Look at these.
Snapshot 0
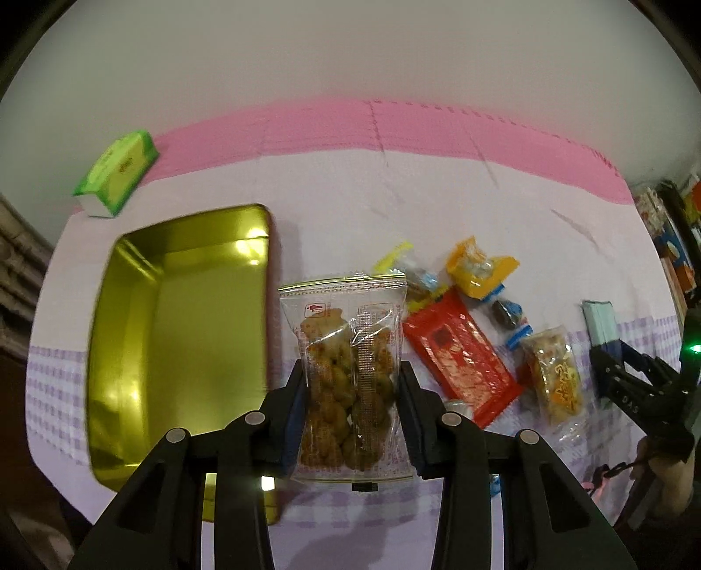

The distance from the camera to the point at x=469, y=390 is 18.0 centimetres.
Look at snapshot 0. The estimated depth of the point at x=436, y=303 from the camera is 20.9 centimetres.
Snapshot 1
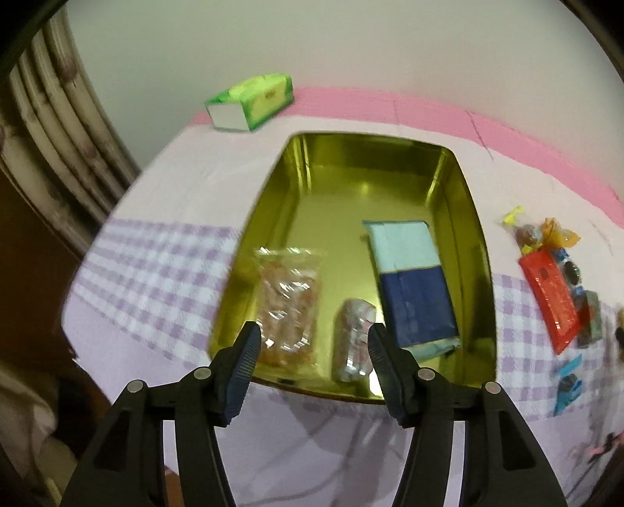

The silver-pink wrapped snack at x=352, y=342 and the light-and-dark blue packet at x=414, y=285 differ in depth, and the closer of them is the silver-pink wrapped snack.
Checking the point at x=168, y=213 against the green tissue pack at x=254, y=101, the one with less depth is the point at x=168, y=213.
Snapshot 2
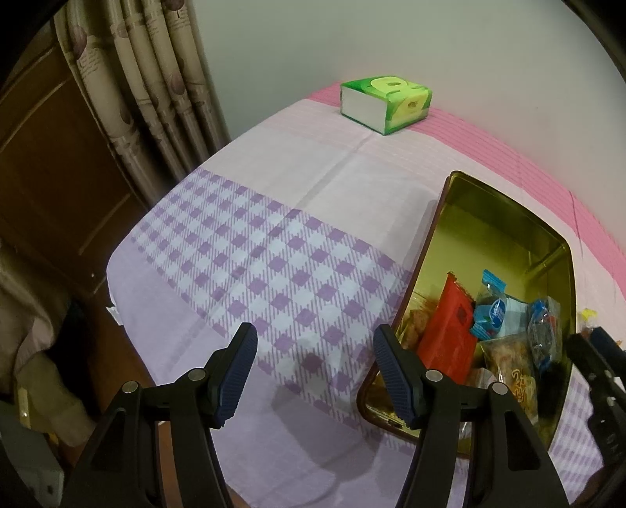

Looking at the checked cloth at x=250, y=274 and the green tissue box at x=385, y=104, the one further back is the green tissue box.
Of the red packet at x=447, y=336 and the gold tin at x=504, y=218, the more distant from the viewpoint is the gold tin.
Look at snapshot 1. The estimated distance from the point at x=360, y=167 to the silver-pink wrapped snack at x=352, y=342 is 19.8 centimetres.
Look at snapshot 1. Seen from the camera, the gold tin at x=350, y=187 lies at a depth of 24.2 centimetres.
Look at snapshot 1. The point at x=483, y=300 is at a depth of 13.3 centimetres.
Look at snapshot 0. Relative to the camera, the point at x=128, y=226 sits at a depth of 25.2 centimetres.
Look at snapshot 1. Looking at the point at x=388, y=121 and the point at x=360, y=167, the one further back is the point at x=388, y=121.
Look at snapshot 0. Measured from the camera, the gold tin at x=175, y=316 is 20.7 centimetres away.
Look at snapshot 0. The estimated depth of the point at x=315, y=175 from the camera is 27.8 centimetres.
